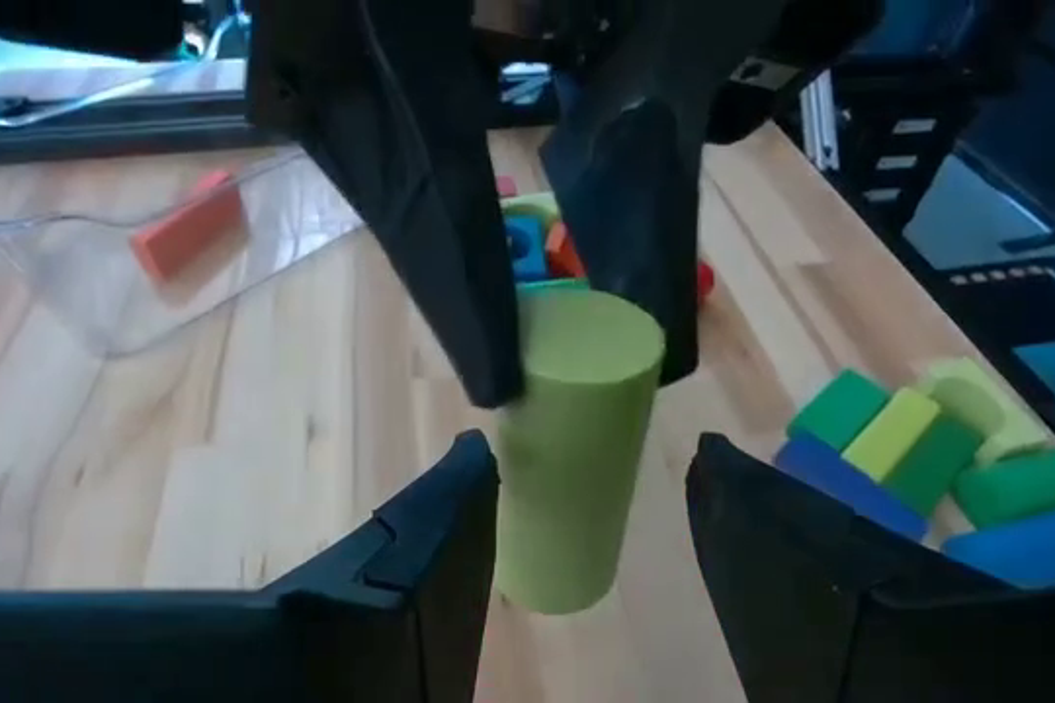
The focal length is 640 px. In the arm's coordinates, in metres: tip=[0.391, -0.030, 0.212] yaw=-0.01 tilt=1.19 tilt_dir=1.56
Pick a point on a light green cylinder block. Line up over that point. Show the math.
Light green cylinder block: pixel (575, 450)
Going straight down, the gripper lands at: (590, 467)
Gap right in the picture ≈ -0.003 m
Gap up in the picture ≈ -0.001 m
Picture right, in the arm's axes = (cos(yaw), sin(yaw)) = (cos(-0.01), sin(-0.01)) = (1.000, -0.010)
Picture up, in the arm's axes = (-sin(yaw), cos(yaw)) = (0.010, 1.000)
Move = gap right · picture right + gap up · picture up = -0.003 · (1.000, -0.010) + (-0.001) · (0.010, 1.000) = (-0.003, -0.001) m
New position = tip + move = (0.391, -0.030) + (-0.003, -0.001) = (0.388, -0.031) m
Distance to move = √((-0.003)² + (-0.001)²) = 0.003 m
Lined up before moving (within 0.02 m)? 0.003 < 0.02, so yes
